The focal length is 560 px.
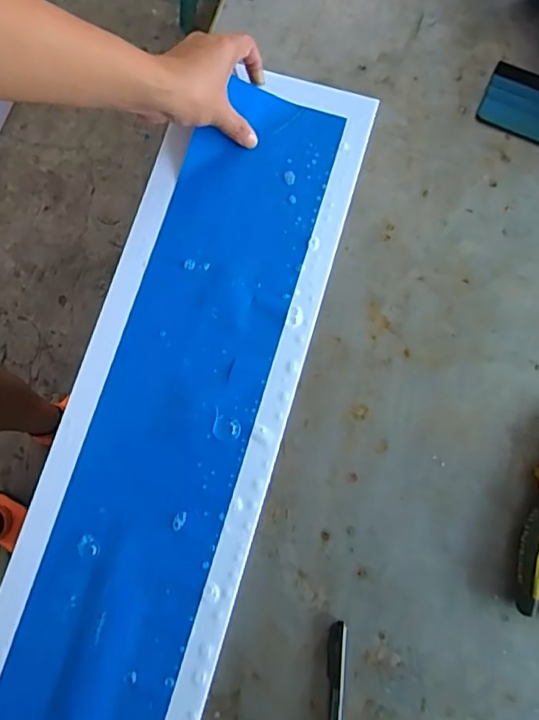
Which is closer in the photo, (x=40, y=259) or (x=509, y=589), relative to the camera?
(x=509, y=589)

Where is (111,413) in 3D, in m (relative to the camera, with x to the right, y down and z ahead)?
(-0.148, 0.050, 0.518)

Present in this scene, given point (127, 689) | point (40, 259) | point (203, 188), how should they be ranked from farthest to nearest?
point (40, 259) > point (203, 188) > point (127, 689)

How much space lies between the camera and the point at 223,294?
0.540 meters

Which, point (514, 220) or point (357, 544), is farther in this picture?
point (514, 220)

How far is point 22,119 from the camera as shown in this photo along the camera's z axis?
4.382ft

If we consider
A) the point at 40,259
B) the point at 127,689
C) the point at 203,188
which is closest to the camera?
the point at 127,689

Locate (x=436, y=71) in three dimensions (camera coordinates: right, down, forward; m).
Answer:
(0.175, -0.305, 0.593)

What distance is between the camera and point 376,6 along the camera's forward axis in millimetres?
601

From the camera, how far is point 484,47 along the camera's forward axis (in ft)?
1.973

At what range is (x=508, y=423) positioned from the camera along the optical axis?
1.765 feet

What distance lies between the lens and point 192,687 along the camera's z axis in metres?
0.482

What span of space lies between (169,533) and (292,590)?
0.391 ft

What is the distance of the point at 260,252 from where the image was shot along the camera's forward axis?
0.545 metres

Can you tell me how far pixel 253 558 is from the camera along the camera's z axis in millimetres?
510

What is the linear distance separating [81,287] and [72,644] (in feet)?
3.105

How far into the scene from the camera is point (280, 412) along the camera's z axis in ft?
1.725

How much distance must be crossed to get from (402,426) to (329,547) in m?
0.128

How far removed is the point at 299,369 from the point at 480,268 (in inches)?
8.03

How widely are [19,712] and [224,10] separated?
27.72 inches

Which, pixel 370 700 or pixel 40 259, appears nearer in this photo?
pixel 370 700

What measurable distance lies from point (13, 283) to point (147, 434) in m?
0.940

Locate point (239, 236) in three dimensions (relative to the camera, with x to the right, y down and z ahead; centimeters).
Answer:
(-3.1, -12.1, 54.7)
